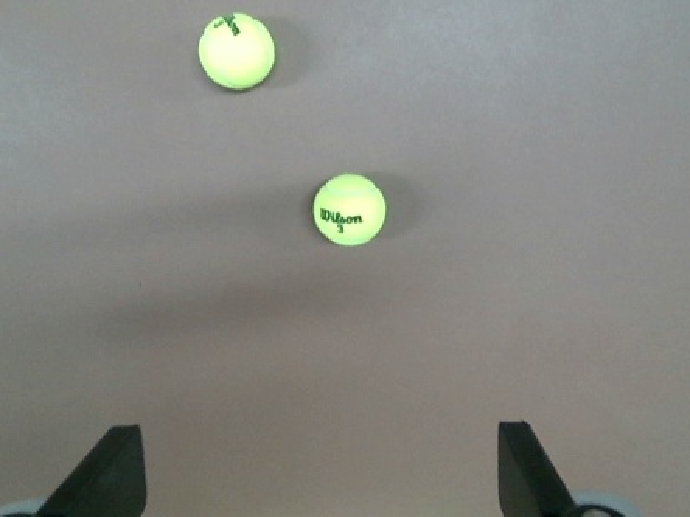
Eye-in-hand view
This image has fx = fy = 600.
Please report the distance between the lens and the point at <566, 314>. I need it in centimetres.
63.3 cm from the camera.

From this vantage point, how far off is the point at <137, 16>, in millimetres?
572 mm or so.

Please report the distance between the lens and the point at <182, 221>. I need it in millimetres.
Approximately 623 mm.

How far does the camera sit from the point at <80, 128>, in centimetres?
Somewhere near 60.2 cm.

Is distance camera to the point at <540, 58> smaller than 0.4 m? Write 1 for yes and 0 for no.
0

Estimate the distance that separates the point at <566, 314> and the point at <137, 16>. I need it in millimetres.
Somewhere around 529 mm.

